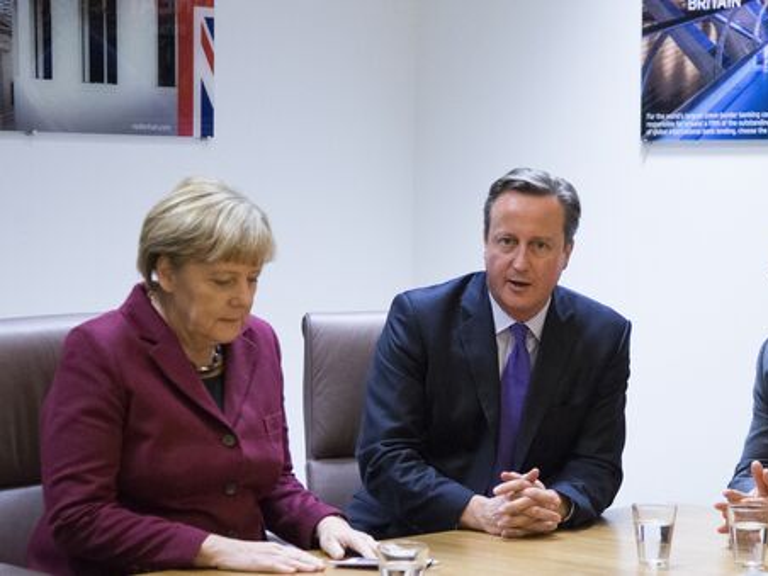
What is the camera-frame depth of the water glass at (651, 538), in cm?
272.9
